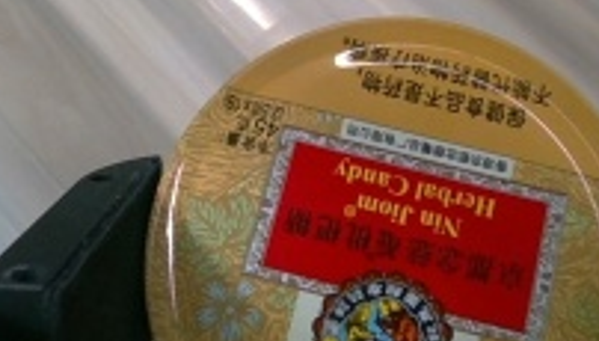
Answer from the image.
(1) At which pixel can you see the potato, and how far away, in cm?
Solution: This image doesn't seem to have a potato in it.
(2) Where in the image do you see a tin, and how far from the camera (in cm)?
Solution: column 398, row 268, 7.5 cm
(3) Give me the depth of the surface at column 111, row 120.
Solution: 24.2 cm.
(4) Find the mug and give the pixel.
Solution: I can't tell, because I don't see any mug.
